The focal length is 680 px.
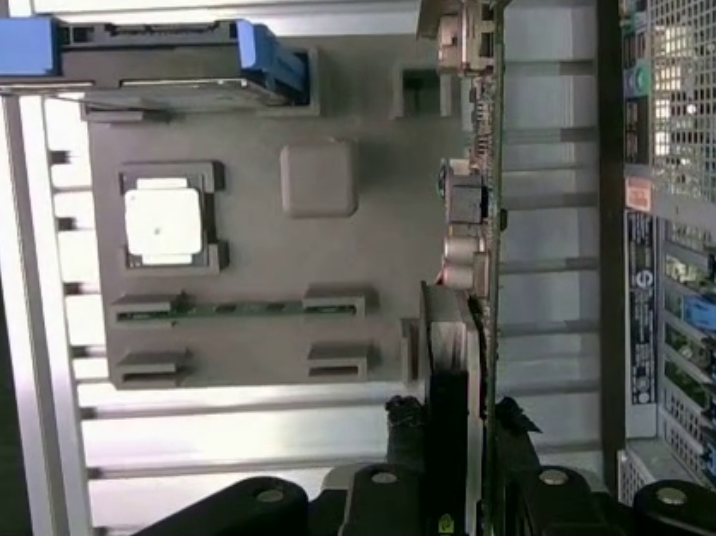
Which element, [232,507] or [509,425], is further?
[509,425]

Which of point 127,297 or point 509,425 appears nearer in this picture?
point 509,425

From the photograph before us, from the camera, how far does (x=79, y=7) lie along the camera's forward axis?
40.2 cm

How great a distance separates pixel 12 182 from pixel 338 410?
0.240 m

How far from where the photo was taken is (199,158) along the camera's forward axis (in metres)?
0.404

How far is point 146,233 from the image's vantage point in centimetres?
40.0

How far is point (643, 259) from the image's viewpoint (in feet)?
1.267

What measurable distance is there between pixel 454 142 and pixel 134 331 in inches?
8.52

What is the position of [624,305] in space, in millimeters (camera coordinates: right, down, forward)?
(160, 23, 394)

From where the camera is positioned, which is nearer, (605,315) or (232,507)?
(232,507)

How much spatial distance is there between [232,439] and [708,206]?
314 millimetres

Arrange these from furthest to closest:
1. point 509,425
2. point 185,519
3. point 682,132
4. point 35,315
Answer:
point 35,315
point 682,132
point 509,425
point 185,519

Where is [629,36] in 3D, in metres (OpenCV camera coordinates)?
(0.150, -0.128, 0.353)

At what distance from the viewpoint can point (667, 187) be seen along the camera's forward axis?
1.048 ft

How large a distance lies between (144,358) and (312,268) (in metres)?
0.112

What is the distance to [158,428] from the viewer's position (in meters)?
0.446

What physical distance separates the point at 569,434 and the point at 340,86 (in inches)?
10.26

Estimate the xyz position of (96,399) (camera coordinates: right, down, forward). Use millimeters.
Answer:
(-163, 82, 446)

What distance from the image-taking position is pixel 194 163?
0.396m

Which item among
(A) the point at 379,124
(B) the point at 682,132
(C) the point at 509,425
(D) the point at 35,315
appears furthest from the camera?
(D) the point at 35,315

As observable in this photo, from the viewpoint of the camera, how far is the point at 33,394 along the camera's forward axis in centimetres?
44.7

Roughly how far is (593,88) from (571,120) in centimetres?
2.3

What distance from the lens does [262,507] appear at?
0.101 meters
